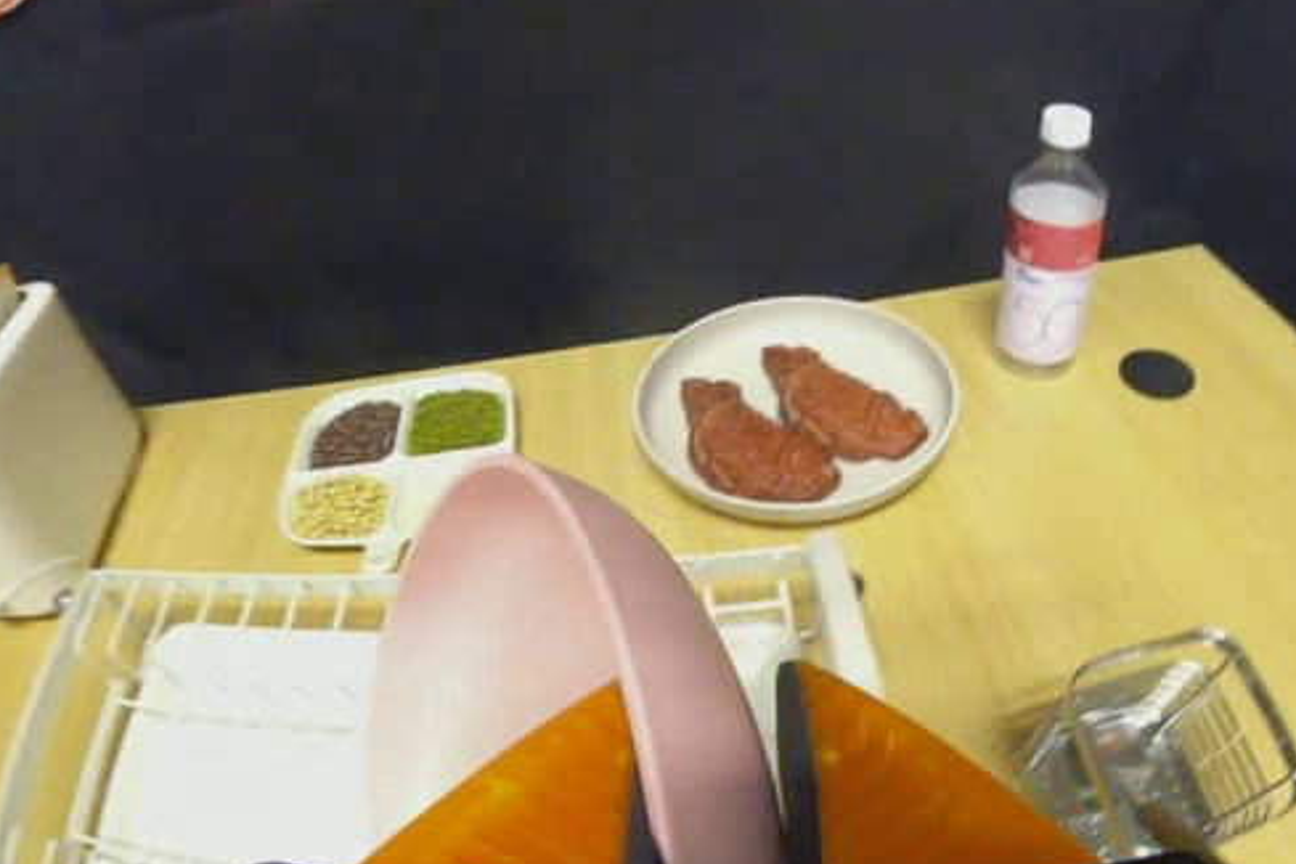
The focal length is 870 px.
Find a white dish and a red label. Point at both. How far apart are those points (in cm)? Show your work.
White dish: at (865, 340), depth ≈ 57.6 cm
Red label: at (1053, 247), depth ≈ 48.6 cm
Offset across the image ≈ 11.9 cm
Depth offset = 57.6 − 48.6 = 9.0 cm
Distance = √(offset across the image² + depth offset²) = √(11.9² + 9.0²) = 14.9 cm
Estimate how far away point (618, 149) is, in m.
0.618
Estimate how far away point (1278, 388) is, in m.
0.517
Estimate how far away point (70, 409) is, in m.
0.446
